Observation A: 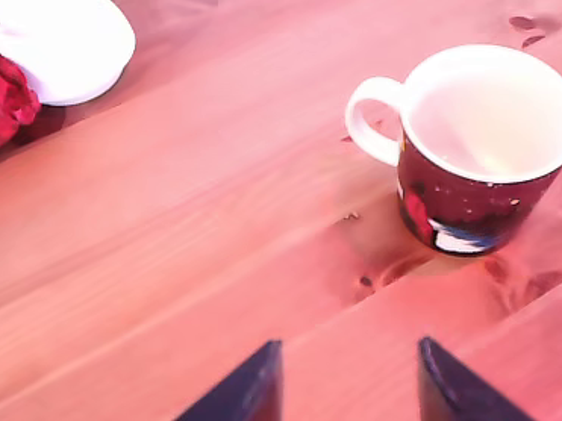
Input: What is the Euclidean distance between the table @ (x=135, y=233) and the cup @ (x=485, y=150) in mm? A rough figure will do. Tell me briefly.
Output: Straight-line distance, the table @ (x=135, y=233) to the cup @ (x=485, y=150): 195 mm.
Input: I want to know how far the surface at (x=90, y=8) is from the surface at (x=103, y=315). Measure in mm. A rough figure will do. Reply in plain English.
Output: Straight-line distance, the surface at (x=90, y=8) to the surface at (x=103, y=315): 169 mm.
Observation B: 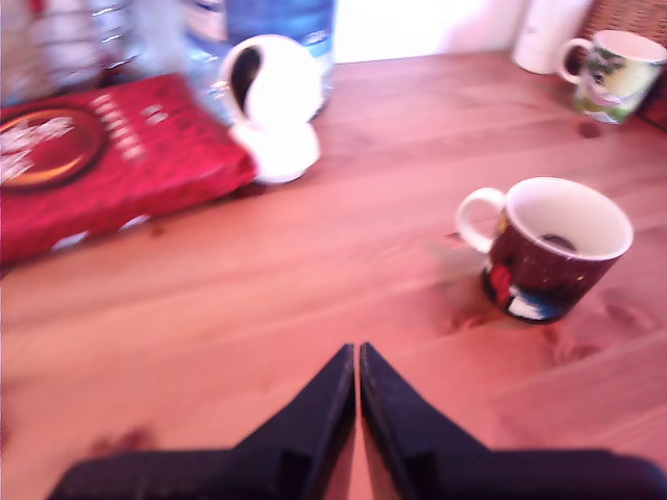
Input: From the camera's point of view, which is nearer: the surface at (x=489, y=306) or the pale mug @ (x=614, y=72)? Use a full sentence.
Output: Of the pale mug @ (x=614, y=72) and the surface at (x=489, y=306), the one nearer the lens is the surface at (x=489, y=306).
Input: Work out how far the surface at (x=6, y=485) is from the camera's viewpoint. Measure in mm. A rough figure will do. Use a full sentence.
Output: From where the picture was taken, the surface at (x=6, y=485) is about 241 mm away.
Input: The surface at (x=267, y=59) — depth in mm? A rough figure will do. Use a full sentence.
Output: Looking through the camera, the surface at (x=267, y=59) is about 375 mm away.
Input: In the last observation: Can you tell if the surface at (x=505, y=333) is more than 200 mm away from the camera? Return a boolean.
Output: True
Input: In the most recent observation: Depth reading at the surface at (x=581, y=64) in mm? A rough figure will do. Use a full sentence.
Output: In camera coordinates, the surface at (x=581, y=64) has a depth of 609 mm.
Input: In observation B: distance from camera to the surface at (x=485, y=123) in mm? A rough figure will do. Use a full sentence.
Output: The surface at (x=485, y=123) lies at roughly 542 mm from the camera.
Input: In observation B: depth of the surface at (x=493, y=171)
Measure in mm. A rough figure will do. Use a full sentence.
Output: In camera coordinates, the surface at (x=493, y=171) has a depth of 478 mm.
